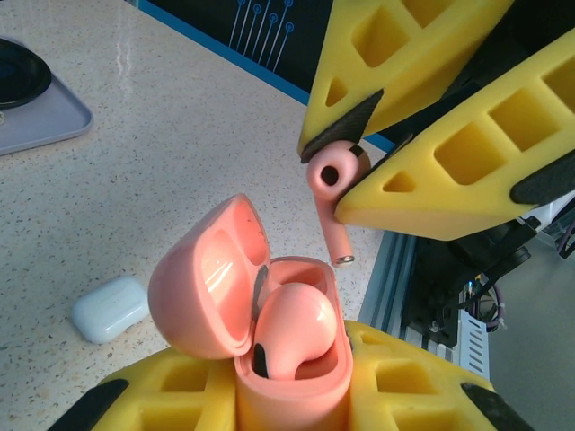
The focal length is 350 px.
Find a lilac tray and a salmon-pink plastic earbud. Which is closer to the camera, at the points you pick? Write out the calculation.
Lilac tray: at (55, 117), depth: about 42.6 cm
Salmon-pink plastic earbud: at (296, 327), depth: about 6.0 cm
Comparison: 6.0 < 42.6
Closer to the camera: salmon-pink plastic earbud
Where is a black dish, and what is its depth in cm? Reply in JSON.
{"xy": [24, 74], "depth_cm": 44.0}
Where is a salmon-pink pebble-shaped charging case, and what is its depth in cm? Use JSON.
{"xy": [204, 283], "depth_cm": 5.4}
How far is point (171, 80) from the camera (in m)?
0.572
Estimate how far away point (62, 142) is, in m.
0.409
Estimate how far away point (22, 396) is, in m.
0.248
